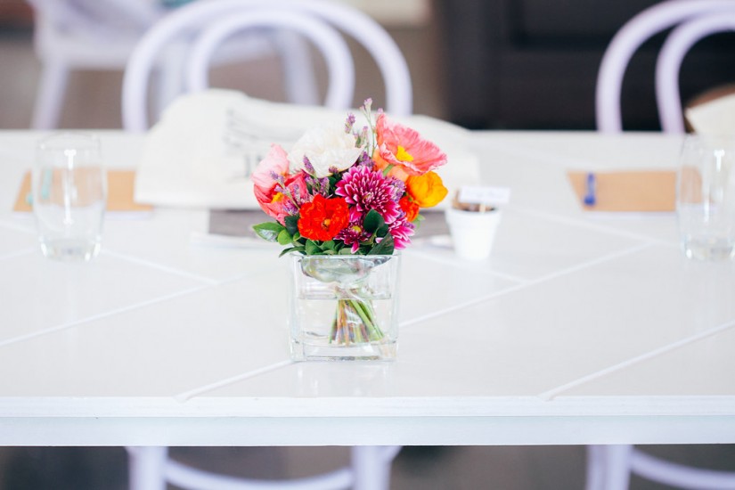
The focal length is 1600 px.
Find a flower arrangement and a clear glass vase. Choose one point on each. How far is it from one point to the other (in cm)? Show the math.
Flower arrangement: pixel (348, 209), depth ≈ 142.1 cm
Clear glass vase: pixel (344, 306), depth ≈ 147.2 cm
Offset across the image ≈ 8.9 cm
Depth offset = 147.2 - 142.1 = 5.1 cm
Straight-line distance = √(offset across the image² + depth offset²) = √(8.9² + 5.1²) = 10.3 cm
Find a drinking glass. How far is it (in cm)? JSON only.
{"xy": [69, 196], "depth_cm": 172.8}
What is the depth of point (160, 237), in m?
1.795
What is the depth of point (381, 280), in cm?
146.4
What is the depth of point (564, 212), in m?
1.895
